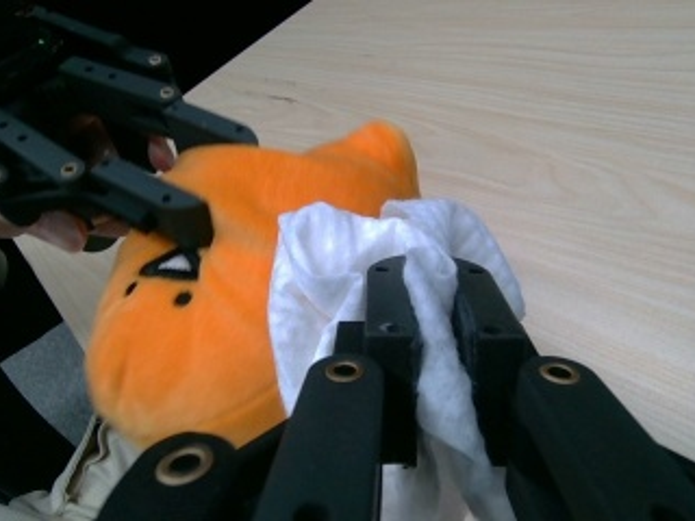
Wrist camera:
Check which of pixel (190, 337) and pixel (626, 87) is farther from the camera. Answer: Pixel (626, 87).
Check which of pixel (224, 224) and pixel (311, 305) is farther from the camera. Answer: Pixel (224, 224).
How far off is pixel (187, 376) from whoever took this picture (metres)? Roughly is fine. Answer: 0.14 meters.
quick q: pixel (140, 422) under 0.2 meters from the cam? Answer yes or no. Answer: Yes.
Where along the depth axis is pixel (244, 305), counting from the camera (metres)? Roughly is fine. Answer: 0.14 meters.
